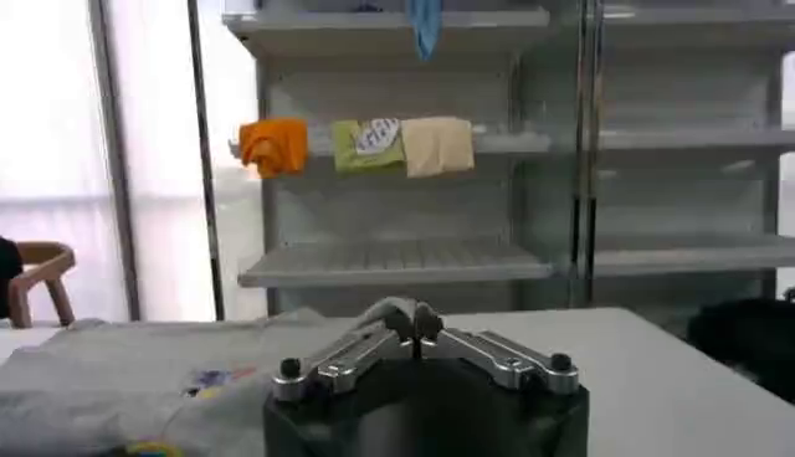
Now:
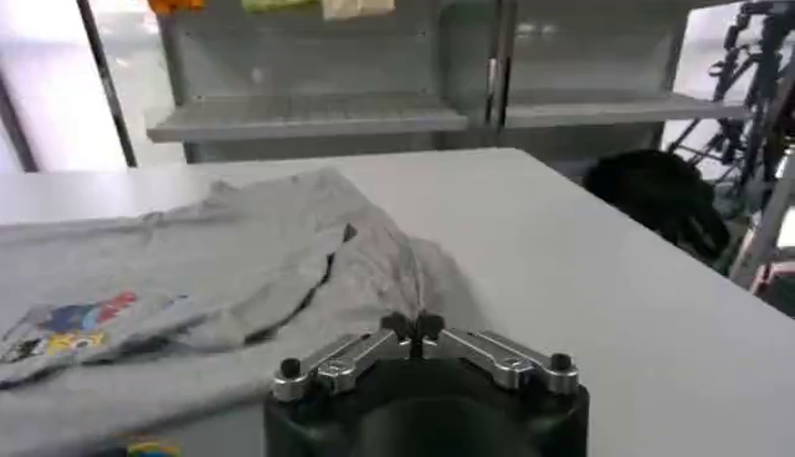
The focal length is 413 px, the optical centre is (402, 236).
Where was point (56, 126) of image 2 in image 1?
[163, 267]
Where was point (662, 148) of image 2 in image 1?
[778, 296]
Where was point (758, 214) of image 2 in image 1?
out of view
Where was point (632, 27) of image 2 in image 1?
[718, 173]
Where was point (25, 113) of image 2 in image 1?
[142, 257]
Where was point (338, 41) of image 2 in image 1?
[418, 194]
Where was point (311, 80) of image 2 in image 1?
[390, 228]
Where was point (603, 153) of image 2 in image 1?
[705, 301]
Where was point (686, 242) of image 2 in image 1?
out of view
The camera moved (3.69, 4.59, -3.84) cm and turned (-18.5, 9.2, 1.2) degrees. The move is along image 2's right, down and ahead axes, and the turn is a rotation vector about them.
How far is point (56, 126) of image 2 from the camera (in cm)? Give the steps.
Same point in image 1: (163, 267)
Lens distortion: small
Without the rotation = (163, 267) rotated by (18.5, -9.2, -1.2) degrees = (55, 133)
Disparity in y = 133 - 126 = 7 px, too small to triangulate
Estimated depth ≈ 160.5 cm
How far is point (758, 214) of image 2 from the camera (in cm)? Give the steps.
Same point in image 1: out of view, so can't triangulate
Estimated depth ≈ 159.9 cm
